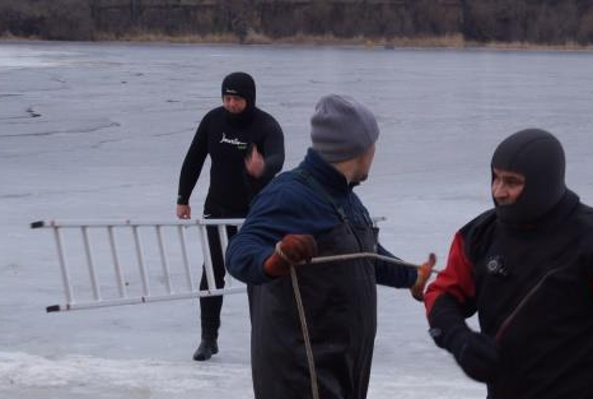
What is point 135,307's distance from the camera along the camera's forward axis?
9676 millimetres

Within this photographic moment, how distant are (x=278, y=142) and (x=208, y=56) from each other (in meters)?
45.8

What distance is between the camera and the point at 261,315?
4.47 m

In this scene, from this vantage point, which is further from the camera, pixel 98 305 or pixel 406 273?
pixel 98 305

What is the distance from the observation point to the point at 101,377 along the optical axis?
7693 millimetres

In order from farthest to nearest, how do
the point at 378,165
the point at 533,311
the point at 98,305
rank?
1. the point at 378,165
2. the point at 98,305
3. the point at 533,311

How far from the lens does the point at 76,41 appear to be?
74034mm

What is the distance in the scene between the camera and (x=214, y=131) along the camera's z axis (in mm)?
8158

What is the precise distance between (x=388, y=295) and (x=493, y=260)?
612cm

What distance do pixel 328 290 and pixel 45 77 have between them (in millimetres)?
33083

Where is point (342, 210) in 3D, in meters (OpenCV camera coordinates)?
(0.15, 0.04, 4.49)

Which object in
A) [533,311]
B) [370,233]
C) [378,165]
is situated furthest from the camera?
[378,165]

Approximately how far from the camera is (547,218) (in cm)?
395

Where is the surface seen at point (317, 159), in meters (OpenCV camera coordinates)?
(0.07, -0.13, 4.48)

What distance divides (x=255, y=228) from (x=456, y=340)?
82 cm

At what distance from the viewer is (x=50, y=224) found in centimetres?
760

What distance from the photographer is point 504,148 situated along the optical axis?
3.94 m

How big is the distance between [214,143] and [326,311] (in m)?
3.87

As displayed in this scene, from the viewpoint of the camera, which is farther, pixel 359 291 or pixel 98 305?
pixel 98 305

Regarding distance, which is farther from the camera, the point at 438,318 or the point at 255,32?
the point at 255,32

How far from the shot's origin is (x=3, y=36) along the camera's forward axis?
7650 cm

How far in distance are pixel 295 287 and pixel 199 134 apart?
4157 mm

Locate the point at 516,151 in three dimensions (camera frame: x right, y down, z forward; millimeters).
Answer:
(621, -138, 3901)
